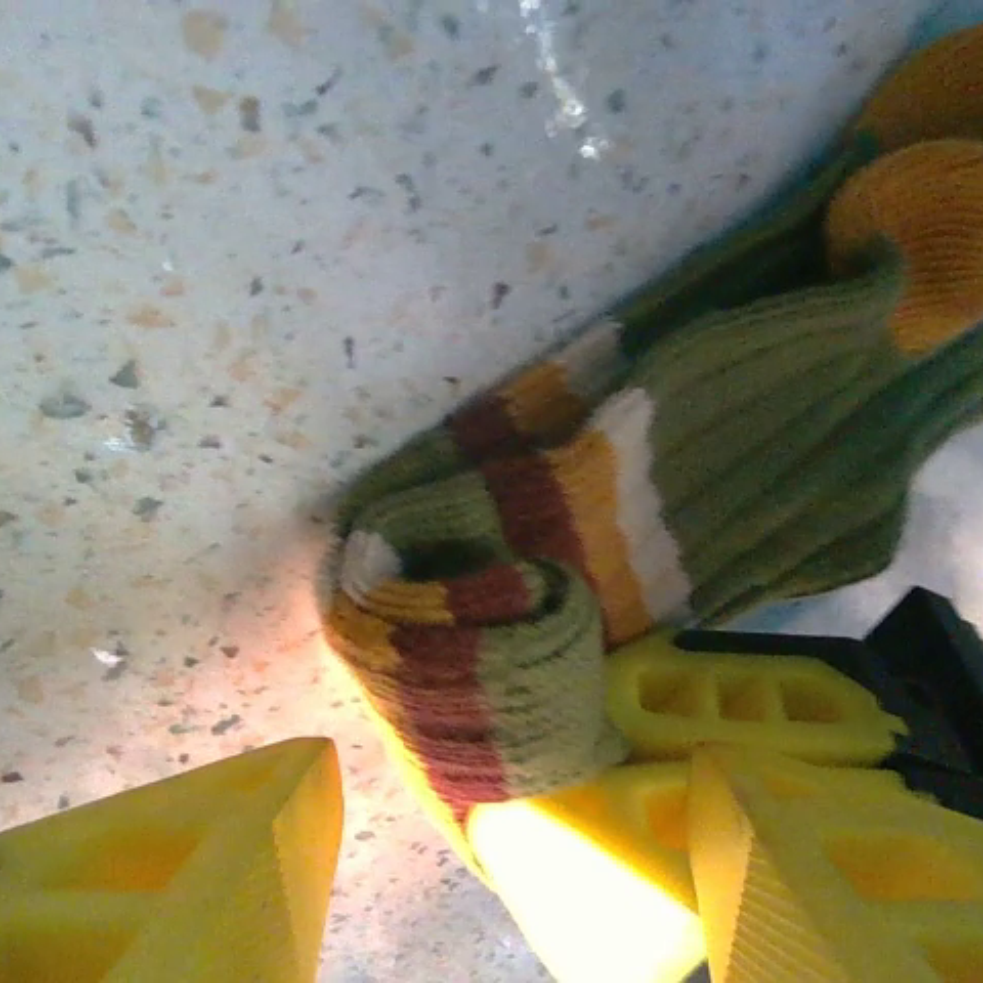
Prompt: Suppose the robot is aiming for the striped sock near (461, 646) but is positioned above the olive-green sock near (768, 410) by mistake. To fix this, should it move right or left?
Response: left

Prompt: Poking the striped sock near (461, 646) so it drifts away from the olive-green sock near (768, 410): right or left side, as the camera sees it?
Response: right

